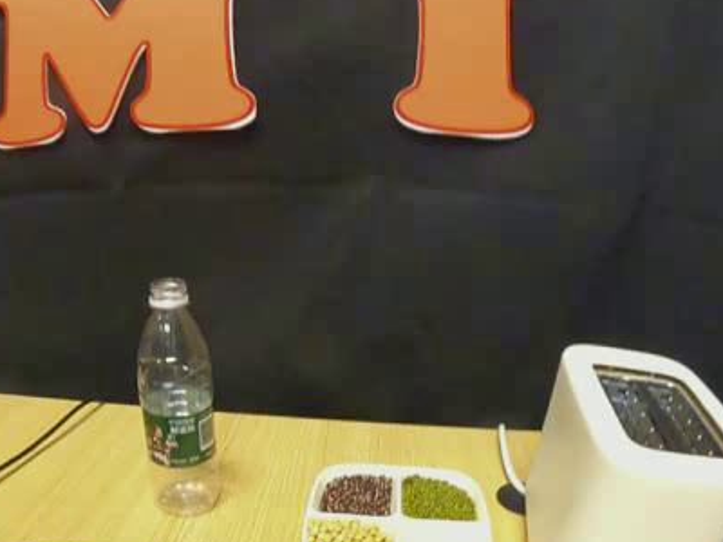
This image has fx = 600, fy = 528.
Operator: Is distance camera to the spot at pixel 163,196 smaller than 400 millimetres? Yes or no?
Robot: no
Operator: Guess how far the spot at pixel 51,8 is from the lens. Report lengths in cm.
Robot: 60.2 centimetres
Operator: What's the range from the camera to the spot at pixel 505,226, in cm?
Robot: 65.3 centimetres
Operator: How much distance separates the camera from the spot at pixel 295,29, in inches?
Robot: 24.0 inches
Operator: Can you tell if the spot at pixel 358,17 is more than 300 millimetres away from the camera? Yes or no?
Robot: yes
